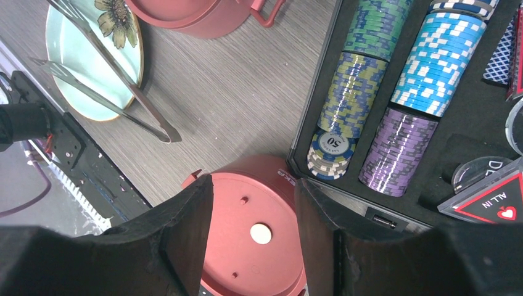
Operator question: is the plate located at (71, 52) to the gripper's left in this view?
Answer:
yes
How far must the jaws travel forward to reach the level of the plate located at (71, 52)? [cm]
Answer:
Looks like 30.2 cm.
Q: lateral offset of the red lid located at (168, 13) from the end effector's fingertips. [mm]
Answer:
89 mm to the left or so.
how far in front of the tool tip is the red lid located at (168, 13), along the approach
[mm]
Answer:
201 mm more.
